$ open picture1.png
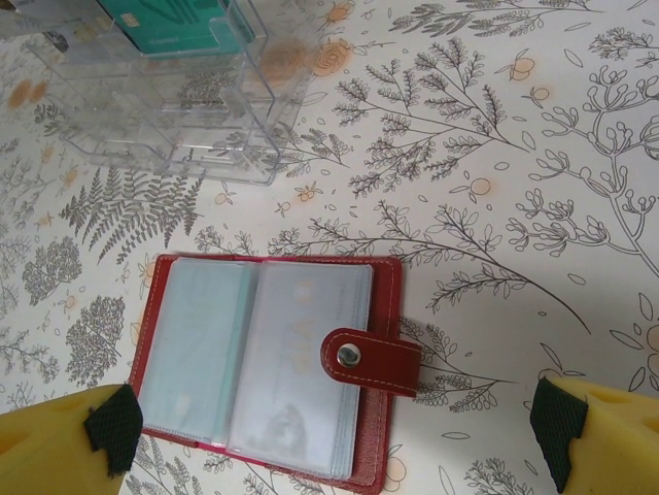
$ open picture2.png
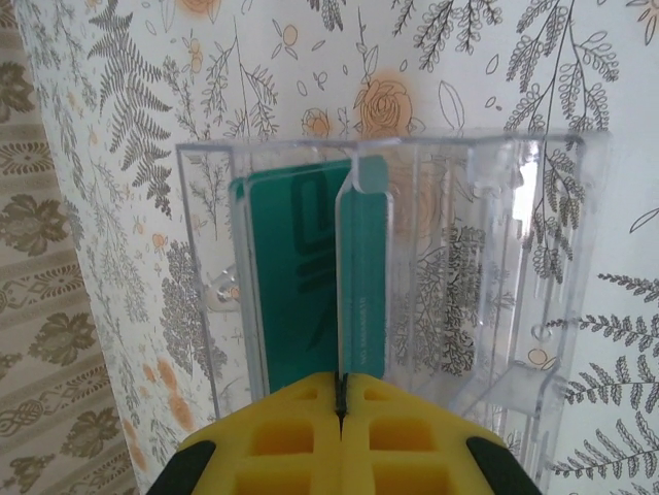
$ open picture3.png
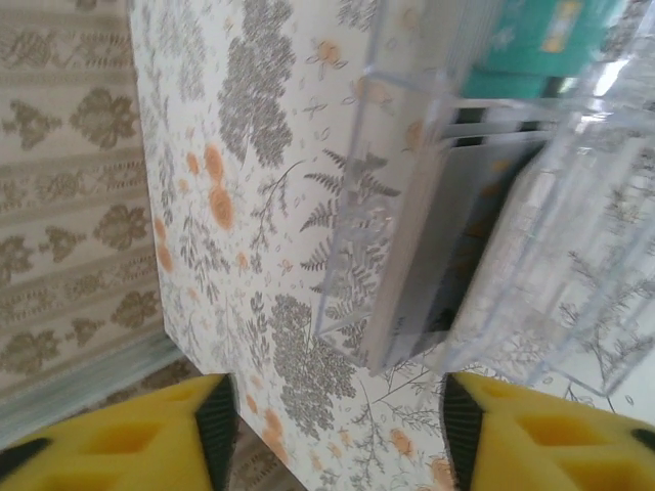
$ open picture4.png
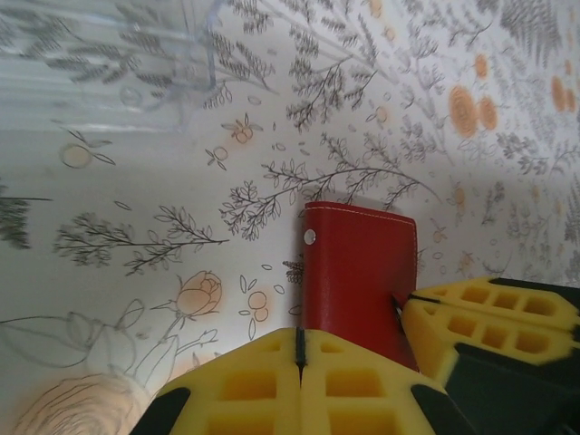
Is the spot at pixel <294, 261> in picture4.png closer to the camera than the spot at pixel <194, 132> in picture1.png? Yes.
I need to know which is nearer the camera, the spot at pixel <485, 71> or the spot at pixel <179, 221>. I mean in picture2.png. spot at pixel <485, 71>
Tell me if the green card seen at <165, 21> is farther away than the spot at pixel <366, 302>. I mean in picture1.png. Yes.
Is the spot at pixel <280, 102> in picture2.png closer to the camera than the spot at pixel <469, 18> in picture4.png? Yes.
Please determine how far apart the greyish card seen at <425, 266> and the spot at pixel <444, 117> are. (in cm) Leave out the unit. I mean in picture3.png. 4.7
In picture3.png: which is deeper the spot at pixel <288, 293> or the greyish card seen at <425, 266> spot at pixel <288, 293>
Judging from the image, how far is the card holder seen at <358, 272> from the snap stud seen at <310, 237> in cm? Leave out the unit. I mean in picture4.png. 3.0
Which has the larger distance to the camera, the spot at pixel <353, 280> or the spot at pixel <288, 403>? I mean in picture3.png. spot at pixel <288, 403>
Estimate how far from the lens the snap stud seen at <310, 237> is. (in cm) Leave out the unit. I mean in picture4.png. 16.0
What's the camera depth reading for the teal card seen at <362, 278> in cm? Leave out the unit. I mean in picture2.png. 12.5
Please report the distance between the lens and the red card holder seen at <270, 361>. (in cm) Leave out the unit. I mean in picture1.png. 19.8
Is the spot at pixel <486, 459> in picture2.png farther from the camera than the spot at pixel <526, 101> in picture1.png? No.
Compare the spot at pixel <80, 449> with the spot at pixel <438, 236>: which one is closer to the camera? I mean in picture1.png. spot at pixel <80, 449>
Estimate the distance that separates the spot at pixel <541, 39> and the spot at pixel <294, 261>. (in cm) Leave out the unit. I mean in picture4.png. 39.4
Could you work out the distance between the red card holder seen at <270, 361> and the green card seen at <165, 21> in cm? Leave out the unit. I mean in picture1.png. 19.5
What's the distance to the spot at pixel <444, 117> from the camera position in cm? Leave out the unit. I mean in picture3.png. 9.6
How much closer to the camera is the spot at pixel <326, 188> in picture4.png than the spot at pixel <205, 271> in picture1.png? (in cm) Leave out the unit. 5.4
